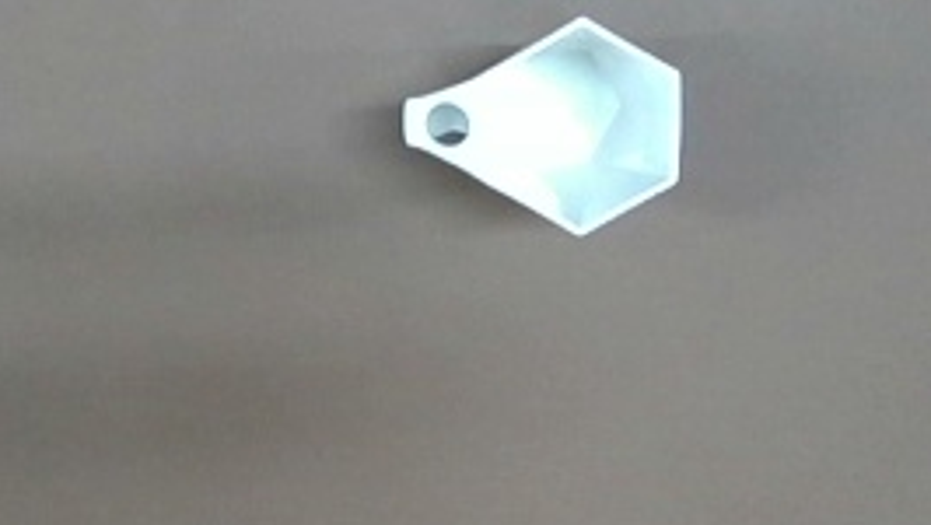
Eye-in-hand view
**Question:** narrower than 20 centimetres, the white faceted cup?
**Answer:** Yes

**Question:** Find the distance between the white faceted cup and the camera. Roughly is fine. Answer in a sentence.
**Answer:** The range from the camera to the white faceted cup is 60 centimetres.

